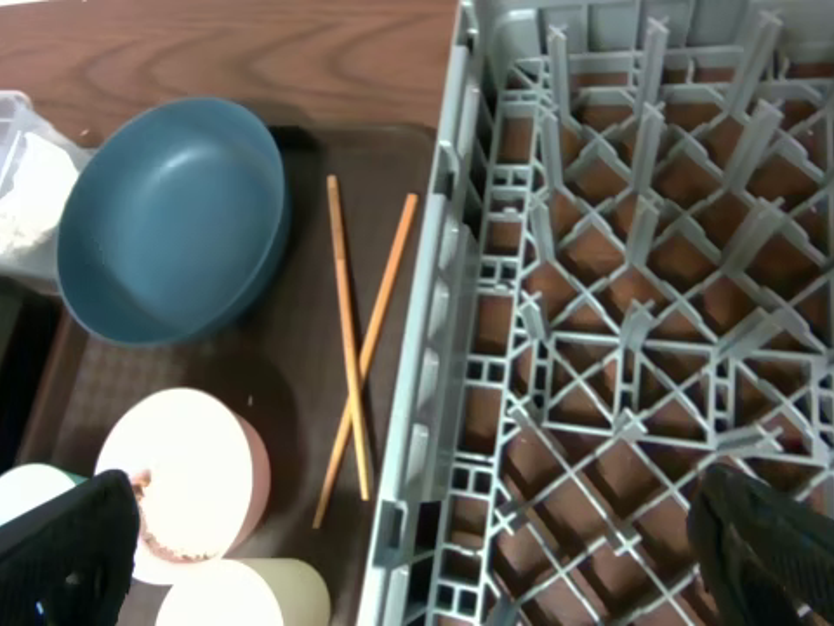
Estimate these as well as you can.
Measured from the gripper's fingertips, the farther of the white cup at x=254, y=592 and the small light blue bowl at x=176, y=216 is the small light blue bowl.
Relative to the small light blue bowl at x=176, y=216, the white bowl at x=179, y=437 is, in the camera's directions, 3.1cm right, 17.0cm down and 7.1cm back.
